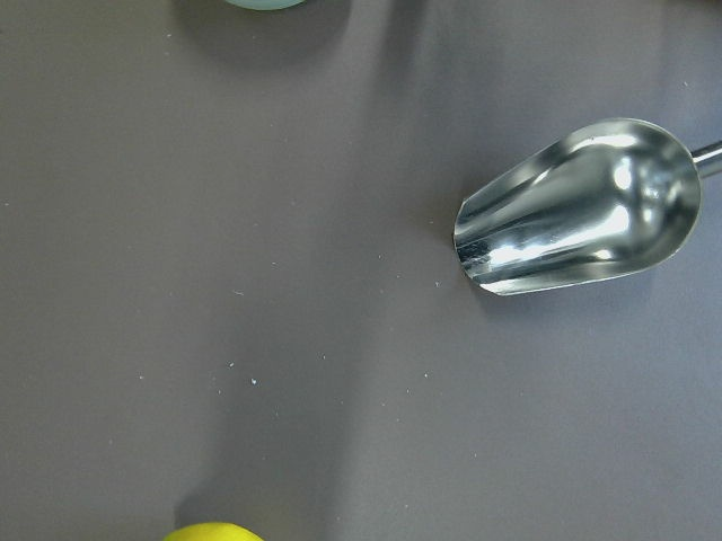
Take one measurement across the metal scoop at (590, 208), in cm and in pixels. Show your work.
Physical span ≈ 9.5 cm
Endpoints: (575, 131), (604, 279)
Span in the image = √((604 - 575)² + (279 - 131)²) = 151 px
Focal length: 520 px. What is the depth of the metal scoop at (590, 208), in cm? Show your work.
Depth = focal length × physical span / span in the image = 520 × 9.5 / 151 = 32.7 cm
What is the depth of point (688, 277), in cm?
34.8
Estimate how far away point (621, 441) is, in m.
0.341
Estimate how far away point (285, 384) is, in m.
0.357
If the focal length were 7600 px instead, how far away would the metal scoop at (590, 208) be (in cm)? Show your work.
Depth = focal length × physical span / span in the image = 7600 × 9.5 / 151 = 478.1 cm
